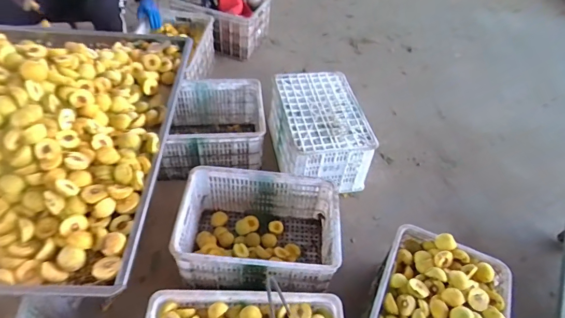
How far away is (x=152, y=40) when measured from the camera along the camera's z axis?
1489 millimetres

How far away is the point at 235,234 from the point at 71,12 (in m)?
1.261

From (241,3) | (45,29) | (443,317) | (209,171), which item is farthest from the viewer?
(241,3)

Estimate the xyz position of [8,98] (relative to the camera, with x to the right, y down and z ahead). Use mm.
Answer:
(-719, -158, 1001)

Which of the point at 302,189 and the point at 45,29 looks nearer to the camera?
the point at 302,189

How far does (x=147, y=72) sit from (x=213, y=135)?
12.79 inches

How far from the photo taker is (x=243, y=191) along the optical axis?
1394mm

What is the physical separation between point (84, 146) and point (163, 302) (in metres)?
0.480

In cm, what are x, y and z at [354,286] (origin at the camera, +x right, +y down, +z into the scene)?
(28.4, 50.0, 150.2)

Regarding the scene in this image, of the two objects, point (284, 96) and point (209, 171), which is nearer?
point (209, 171)

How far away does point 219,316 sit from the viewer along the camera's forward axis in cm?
103.0

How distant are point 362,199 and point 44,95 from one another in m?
1.182

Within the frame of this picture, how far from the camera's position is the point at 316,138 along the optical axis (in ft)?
4.735

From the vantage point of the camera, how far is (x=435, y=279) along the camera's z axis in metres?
1.089

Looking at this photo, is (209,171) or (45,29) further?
(45,29)

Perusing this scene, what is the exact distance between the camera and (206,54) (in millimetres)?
1885

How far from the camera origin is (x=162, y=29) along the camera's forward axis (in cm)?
188.6

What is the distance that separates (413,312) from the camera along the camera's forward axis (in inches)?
40.40

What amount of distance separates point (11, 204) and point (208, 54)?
46.94 inches

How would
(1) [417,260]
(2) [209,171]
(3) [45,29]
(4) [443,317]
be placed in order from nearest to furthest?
(4) [443,317] < (1) [417,260] < (2) [209,171] < (3) [45,29]

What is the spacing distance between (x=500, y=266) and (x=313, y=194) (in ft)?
2.040

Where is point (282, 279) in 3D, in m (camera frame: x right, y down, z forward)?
(-0.001, 0.385, 1.222)

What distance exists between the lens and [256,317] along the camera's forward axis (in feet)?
3.414
